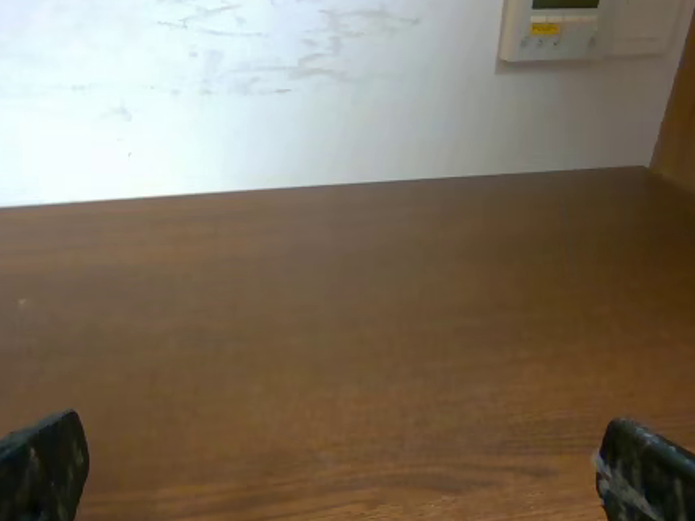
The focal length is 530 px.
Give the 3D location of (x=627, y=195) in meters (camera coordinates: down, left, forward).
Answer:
(-0.077, -0.333, 0.622)

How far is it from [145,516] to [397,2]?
0.512 meters

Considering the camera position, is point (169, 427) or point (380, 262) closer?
point (169, 427)

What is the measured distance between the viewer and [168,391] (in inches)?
13.36

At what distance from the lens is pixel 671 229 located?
548 mm

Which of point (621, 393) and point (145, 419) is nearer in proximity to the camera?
point (145, 419)

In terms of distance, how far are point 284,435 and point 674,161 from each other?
2.056 ft

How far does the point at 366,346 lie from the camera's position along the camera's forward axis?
38.1 cm

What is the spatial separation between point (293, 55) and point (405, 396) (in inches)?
15.10

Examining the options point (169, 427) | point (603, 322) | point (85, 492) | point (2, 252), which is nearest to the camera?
point (85, 492)

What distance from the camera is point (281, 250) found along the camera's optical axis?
1.632 feet

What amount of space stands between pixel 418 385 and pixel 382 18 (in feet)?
1.295

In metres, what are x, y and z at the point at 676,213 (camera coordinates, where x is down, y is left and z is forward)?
(-0.052, -0.364, 0.579)

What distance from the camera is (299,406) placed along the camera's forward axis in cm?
33.1

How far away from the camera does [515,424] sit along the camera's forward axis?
32.0 centimetres

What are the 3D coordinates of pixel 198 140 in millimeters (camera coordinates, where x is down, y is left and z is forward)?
(-132, 163, 579)

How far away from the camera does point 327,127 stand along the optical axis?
59.9 centimetres

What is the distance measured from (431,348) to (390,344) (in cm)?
2.9

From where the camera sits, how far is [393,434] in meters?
0.312

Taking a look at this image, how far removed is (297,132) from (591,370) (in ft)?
1.289

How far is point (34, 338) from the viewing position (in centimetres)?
38.3

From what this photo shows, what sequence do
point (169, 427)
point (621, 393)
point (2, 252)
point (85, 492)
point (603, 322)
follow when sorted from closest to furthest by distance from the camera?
point (85, 492) < point (169, 427) < point (621, 393) < point (603, 322) < point (2, 252)

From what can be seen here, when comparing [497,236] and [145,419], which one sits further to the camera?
[497,236]
